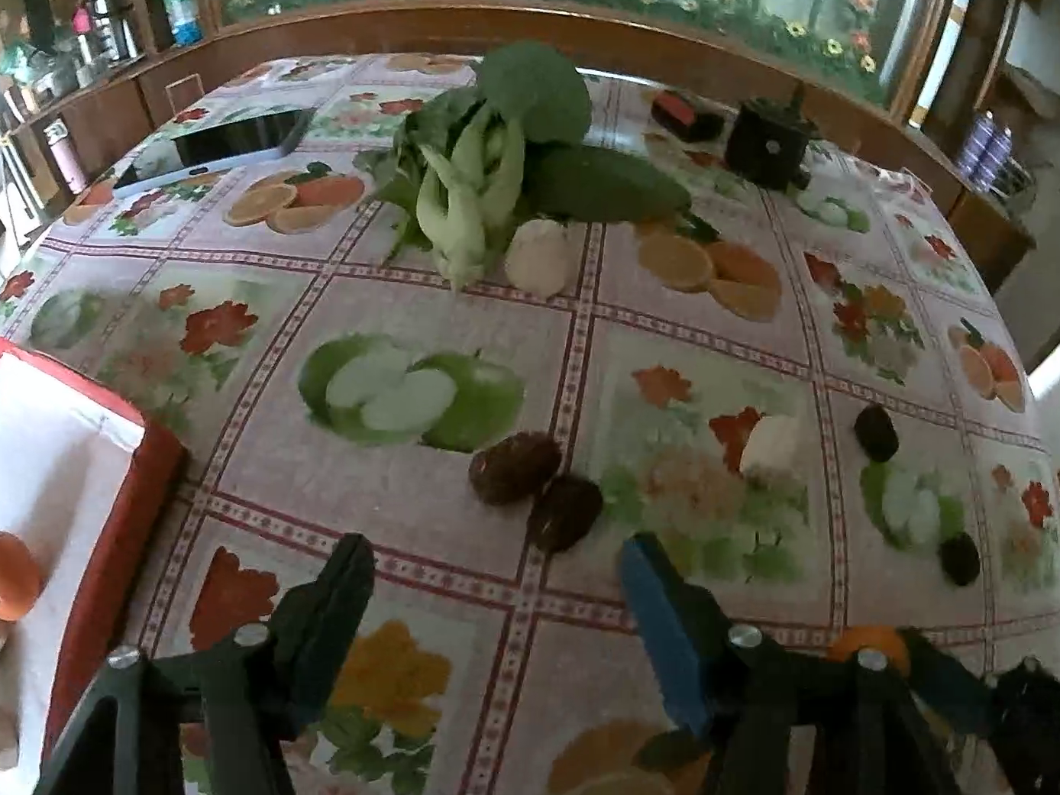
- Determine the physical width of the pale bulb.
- 1.1 inches.
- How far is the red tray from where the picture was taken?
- 4.9 inches.
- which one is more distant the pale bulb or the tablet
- The tablet.
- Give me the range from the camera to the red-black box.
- 11.4 inches.
